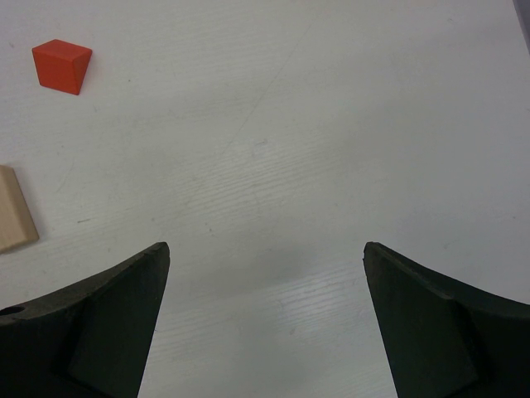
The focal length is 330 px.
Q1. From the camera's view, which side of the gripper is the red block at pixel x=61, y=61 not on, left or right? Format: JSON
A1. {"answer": "right"}

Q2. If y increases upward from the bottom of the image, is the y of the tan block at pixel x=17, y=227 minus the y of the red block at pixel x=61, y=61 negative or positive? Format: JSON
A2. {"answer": "negative"}

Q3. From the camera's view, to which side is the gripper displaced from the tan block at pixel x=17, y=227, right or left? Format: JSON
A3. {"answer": "right"}

